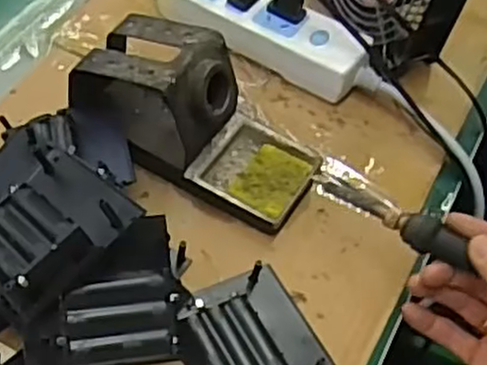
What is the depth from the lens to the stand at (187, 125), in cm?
47.1
